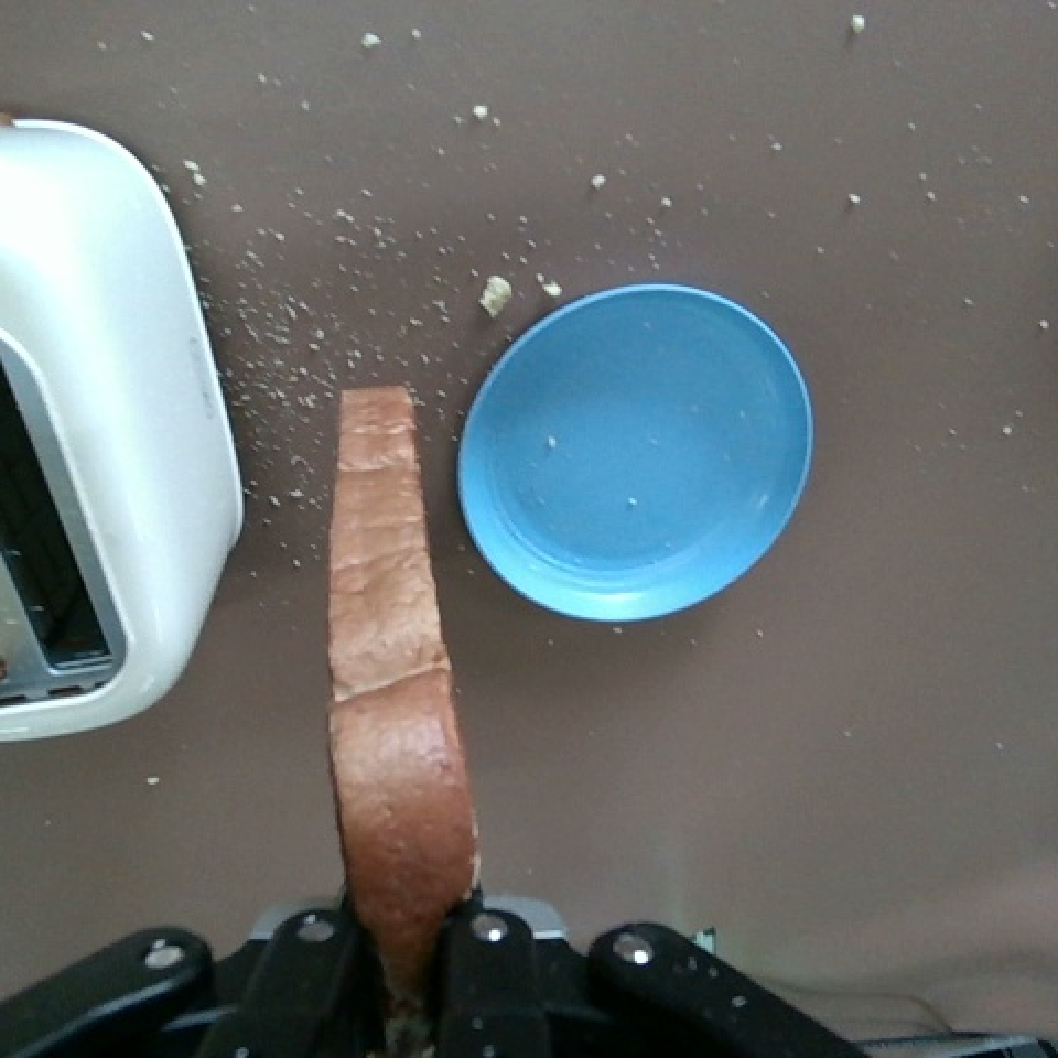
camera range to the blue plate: 0.481 m.
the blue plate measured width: 0.196 m.
